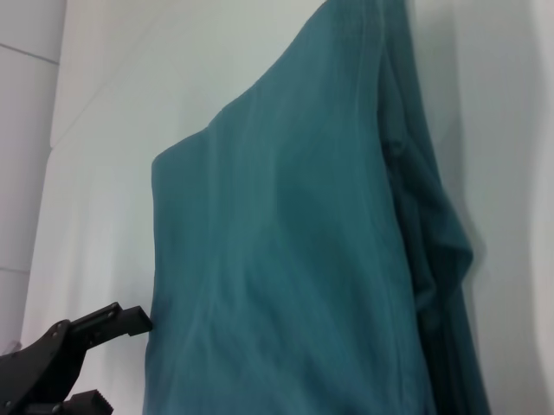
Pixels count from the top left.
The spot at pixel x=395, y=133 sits 240 mm from the camera.
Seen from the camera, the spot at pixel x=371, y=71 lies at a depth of 254 mm.
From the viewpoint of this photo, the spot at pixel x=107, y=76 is 709 mm away.
